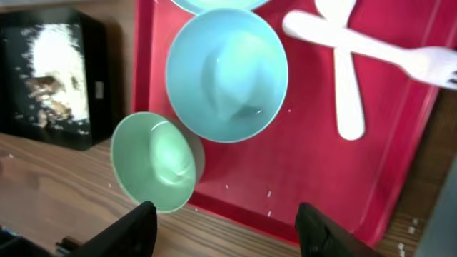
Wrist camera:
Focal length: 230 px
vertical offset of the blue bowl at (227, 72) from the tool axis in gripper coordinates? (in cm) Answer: up by 2.2 cm
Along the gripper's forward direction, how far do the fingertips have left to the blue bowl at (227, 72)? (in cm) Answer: 18.1 cm
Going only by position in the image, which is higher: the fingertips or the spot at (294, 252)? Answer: the fingertips
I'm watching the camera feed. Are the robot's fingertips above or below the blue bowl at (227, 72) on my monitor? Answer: below
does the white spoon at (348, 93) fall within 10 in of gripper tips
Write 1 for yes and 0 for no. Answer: 1
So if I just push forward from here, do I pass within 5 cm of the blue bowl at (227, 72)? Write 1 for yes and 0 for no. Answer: 1
